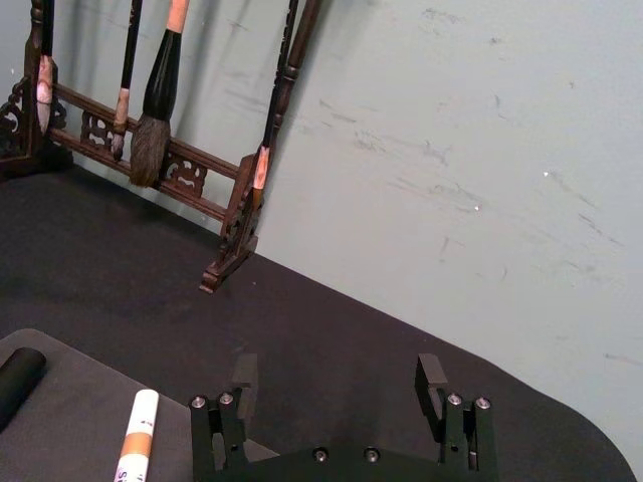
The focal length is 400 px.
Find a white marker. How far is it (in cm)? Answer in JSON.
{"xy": [137, 444], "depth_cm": 21.6}
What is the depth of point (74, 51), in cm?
43.4
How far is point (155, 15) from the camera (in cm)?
39.5
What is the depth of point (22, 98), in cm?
38.0
